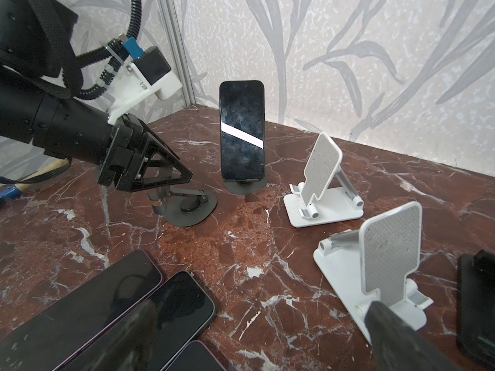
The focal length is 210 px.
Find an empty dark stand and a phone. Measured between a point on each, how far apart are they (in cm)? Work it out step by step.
Empty dark stand: pixel (189, 206), depth ≈ 35.0 cm
Phone: pixel (242, 130), depth ≈ 33.8 cm
Gap in the image plane ≈ 14.4 cm
Depth gap = 35.0 - 33.8 = 1.2 cm
Straight-line distance = sqrt(gap in the image plane^2 + depth gap^2) = sqrt(14.4^2 + 1.2^2) = 14.4 cm
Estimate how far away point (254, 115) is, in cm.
33.6
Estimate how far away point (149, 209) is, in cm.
35.9
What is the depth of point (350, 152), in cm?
45.1
